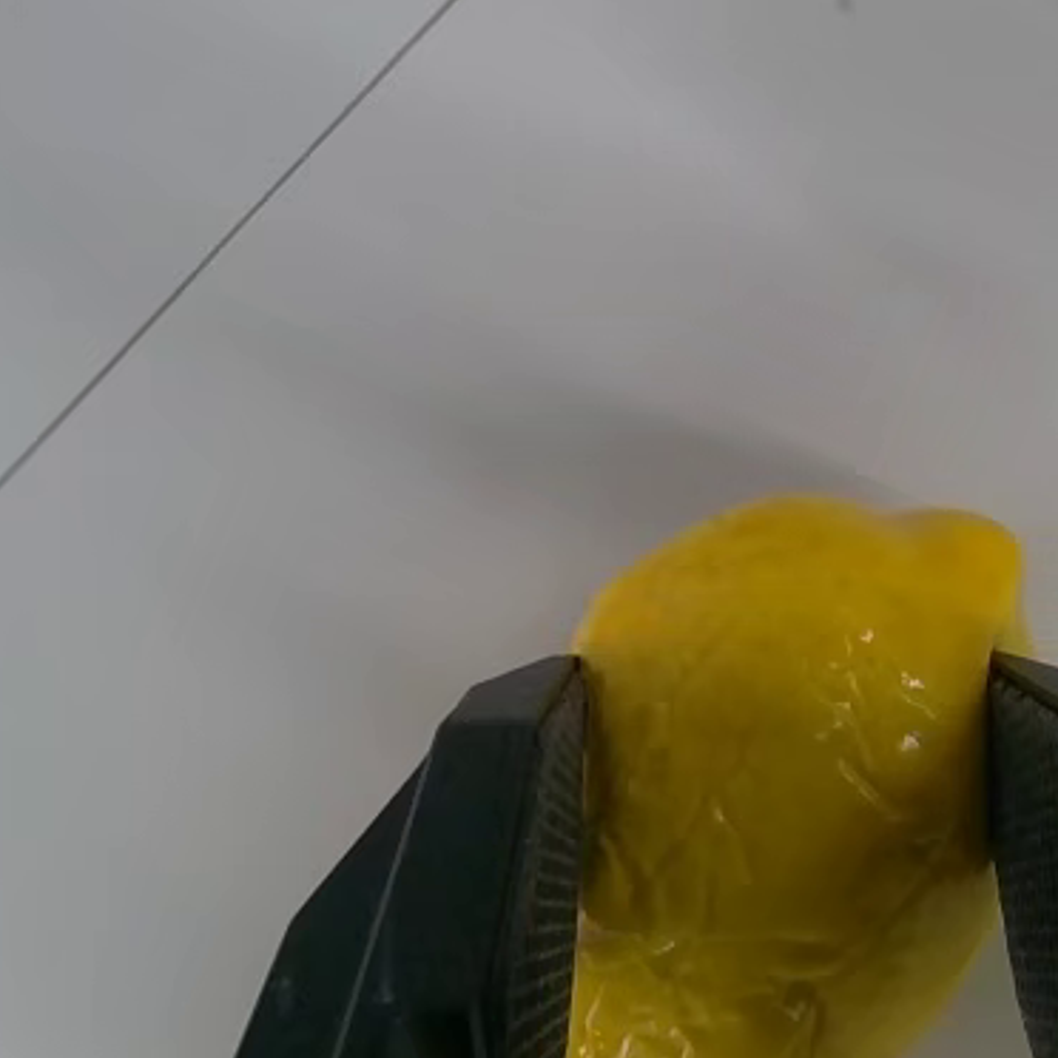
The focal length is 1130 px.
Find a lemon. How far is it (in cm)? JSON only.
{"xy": [792, 894], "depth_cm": 8.7}
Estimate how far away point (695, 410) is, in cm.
14.5
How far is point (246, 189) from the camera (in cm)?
16.5
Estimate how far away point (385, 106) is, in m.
0.167
